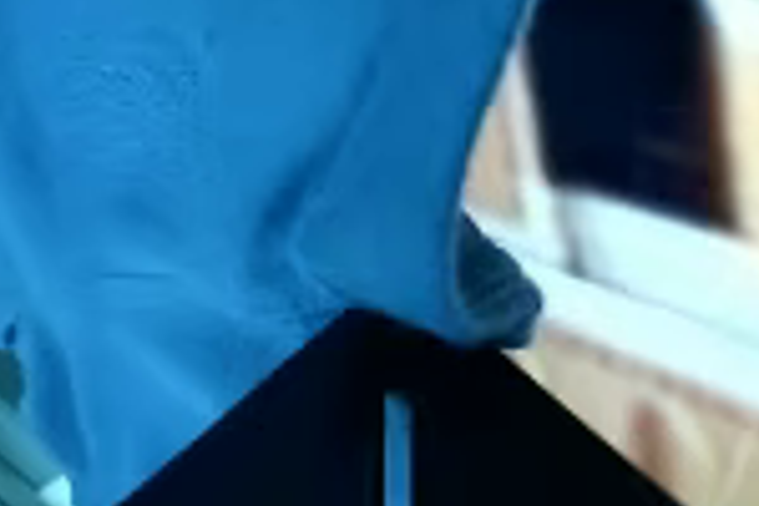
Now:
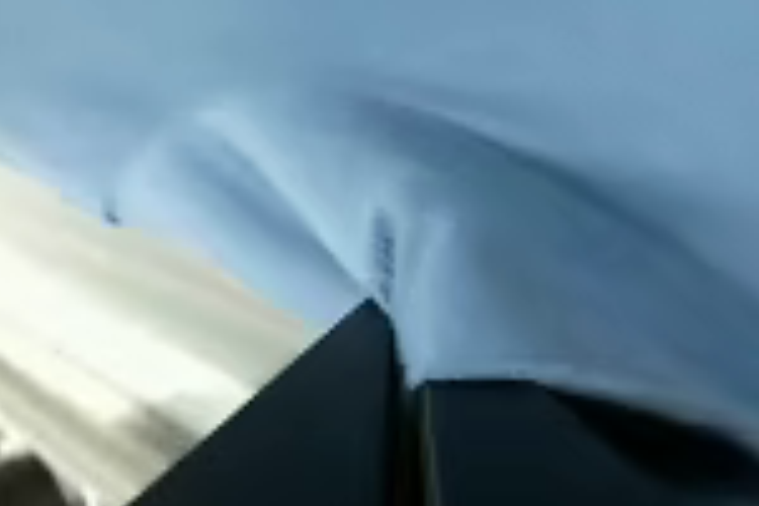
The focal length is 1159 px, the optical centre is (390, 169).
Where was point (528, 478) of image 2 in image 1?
on the gripper
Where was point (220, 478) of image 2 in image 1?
on the gripper
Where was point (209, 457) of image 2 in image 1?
on the gripper
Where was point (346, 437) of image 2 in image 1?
on the gripper
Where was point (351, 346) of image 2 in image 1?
on the gripper
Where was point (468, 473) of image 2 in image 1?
on the gripper
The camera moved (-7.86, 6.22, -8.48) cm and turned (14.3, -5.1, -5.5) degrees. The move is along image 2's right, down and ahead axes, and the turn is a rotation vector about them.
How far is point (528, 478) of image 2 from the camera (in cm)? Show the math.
Same point in image 1: it moves with the camera, so can't triangulate
Estimated depth ≈ 13.2 cm
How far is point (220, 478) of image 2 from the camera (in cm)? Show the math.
Same point in image 1: it moves with the camera, so can't triangulate
Estimated depth ≈ 13.1 cm
